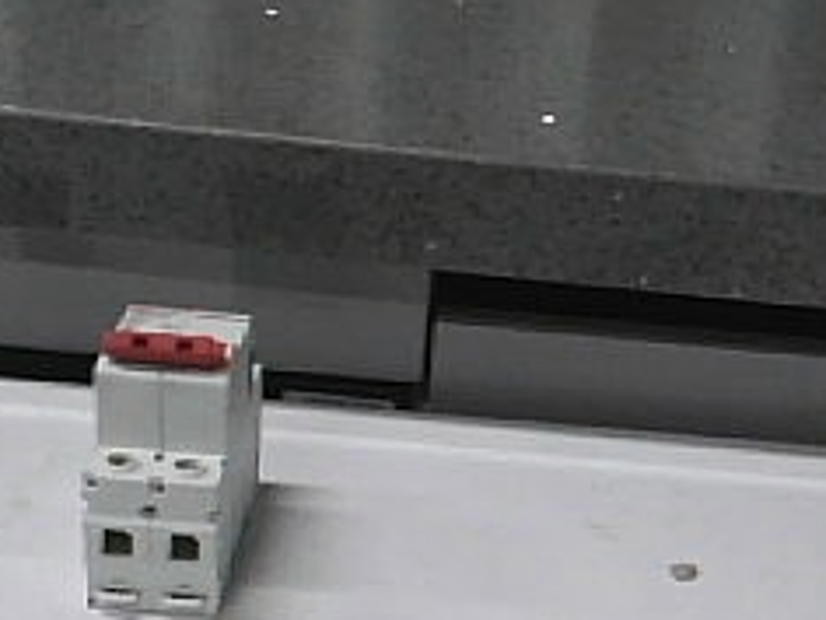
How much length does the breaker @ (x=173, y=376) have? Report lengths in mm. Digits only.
83
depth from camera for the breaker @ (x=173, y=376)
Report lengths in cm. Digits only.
45.3
